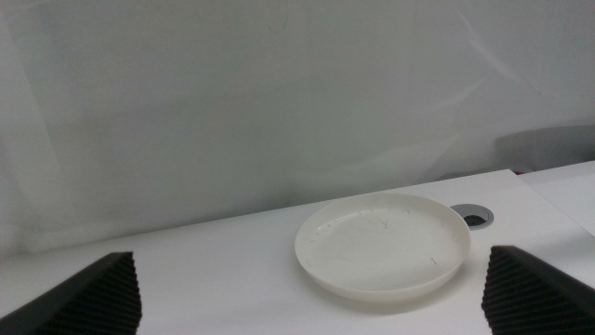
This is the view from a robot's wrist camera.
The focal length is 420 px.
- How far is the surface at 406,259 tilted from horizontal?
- 2°
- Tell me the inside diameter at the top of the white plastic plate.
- 7.0 inches
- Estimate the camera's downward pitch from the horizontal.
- 21°
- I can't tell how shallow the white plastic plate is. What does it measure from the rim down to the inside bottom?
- 0.6 inches
